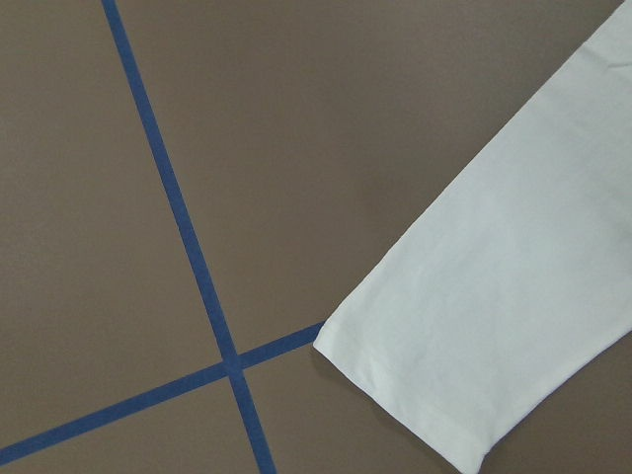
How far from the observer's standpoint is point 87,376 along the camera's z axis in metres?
0.30

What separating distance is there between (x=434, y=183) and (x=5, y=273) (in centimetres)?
30.6

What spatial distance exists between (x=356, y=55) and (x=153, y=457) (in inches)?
12.32

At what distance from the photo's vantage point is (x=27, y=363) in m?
0.30

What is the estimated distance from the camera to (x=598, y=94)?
0.34 metres

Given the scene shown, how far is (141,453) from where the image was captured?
0.29 metres

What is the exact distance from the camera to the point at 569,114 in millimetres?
333

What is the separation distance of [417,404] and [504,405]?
0.06 meters

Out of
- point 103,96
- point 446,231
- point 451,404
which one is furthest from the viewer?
point 103,96

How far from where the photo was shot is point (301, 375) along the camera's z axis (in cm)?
30.0

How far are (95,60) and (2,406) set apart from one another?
25.4cm

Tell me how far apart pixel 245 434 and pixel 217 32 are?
0.958 feet

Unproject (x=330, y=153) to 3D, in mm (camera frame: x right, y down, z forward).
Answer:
(10, -62, 331)

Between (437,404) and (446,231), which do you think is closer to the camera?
(437,404)

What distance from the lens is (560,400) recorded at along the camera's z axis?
293 millimetres

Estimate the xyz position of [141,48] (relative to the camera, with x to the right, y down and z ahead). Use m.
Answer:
(-0.134, -0.146, 0.351)

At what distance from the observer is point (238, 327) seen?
0.31 metres

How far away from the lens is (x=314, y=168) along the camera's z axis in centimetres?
32.9

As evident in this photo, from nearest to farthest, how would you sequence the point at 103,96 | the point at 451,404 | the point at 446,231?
the point at 451,404 < the point at 446,231 < the point at 103,96

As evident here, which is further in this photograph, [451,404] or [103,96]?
[103,96]

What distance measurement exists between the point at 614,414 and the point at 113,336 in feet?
1.08

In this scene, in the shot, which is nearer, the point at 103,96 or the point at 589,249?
the point at 589,249

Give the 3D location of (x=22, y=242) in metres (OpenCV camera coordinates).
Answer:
(-0.207, 0.002, 0.322)
